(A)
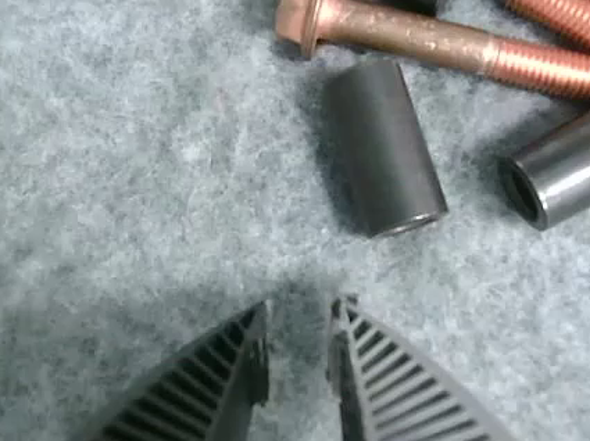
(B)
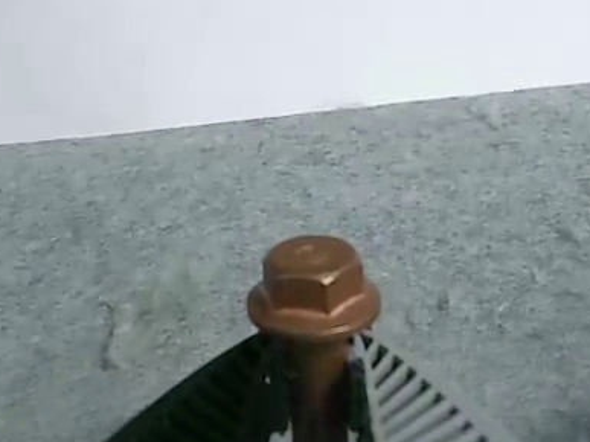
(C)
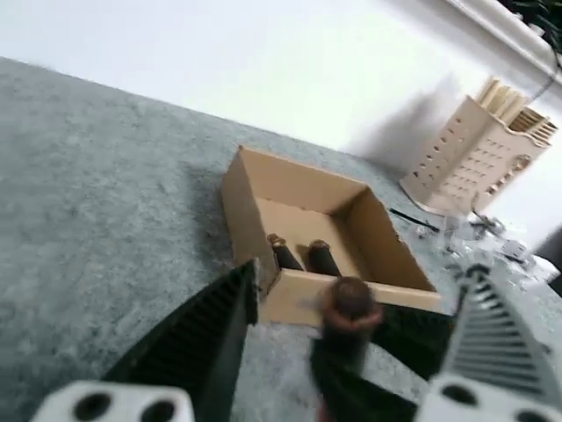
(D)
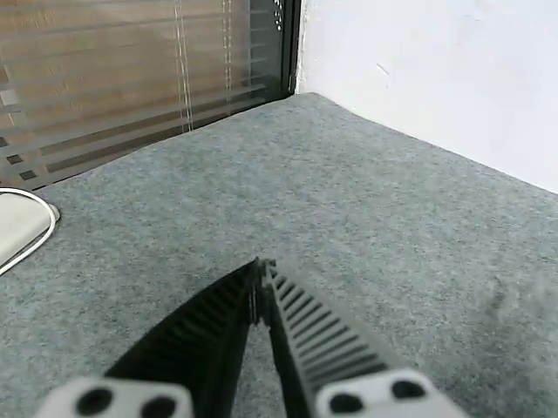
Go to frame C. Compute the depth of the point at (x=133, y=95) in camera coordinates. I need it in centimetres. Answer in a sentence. The point at (x=133, y=95) appears at a camera distance of 42.9 cm.
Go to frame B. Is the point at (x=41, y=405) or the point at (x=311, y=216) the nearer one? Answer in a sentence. Between the point at (x=41, y=405) and the point at (x=311, y=216), the lens is nearest to the point at (x=41, y=405).
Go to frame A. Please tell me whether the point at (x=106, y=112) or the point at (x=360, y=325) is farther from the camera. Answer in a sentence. Between the point at (x=106, y=112) and the point at (x=360, y=325), the greater distance from the camera belongs to the point at (x=106, y=112).
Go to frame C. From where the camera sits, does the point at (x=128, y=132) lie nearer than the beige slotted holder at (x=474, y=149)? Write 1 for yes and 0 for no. 1
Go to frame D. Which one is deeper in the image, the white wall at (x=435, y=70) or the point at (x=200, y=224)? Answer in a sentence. Seen from the camera, of the point at (x=200, y=224) and the white wall at (x=435, y=70) the further one is the white wall at (x=435, y=70).
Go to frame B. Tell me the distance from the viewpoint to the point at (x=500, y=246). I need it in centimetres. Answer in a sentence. From the look of it, the point at (x=500, y=246) is 32.5 cm from the camera.
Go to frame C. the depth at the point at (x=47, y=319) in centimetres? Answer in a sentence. The point at (x=47, y=319) has a depth from the camera of 20.7 cm.
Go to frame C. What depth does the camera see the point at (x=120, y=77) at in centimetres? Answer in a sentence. The camera depth at the point at (x=120, y=77) is 41.8 cm.
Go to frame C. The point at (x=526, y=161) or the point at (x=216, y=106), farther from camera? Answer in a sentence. Depth comparison of the point at (x=526, y=161) and the point at (x=216, y=106): the farther is the point at (x=526, y=161).
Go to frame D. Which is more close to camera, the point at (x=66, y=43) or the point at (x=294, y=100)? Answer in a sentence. The nearer to the camera, of the point at (x=66, y=43) and the point at (x=294, y=100), is the point at (x=66, y=43).
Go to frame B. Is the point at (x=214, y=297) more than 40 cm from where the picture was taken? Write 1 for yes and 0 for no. 0
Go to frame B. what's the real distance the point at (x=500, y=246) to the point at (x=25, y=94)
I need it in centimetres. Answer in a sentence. The point at (x=25, y=94) lies at a distance from the point at (x=500, y=246) of about 31.4 cm.
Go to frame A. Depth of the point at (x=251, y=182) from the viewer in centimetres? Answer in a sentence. The depth of the point at (x=251, y=182) is 13.6 cm.
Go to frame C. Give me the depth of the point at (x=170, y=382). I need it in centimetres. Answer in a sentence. The camera depth at the point at (x=170, y=382) is 8.1 cm.
